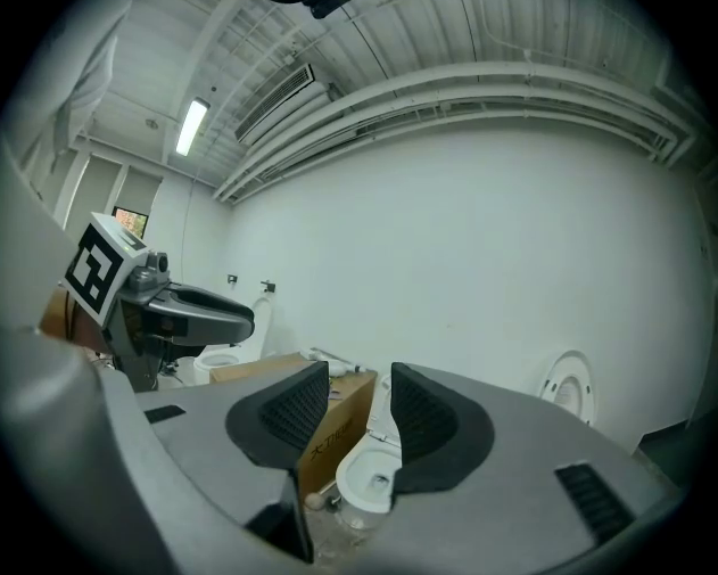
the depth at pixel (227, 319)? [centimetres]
14.5cm
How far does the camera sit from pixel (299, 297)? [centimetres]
152.4cm
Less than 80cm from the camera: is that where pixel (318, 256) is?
no
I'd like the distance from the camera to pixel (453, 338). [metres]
0.886m
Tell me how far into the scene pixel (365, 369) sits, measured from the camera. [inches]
42.6in
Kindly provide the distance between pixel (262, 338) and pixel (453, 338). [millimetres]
1413mm
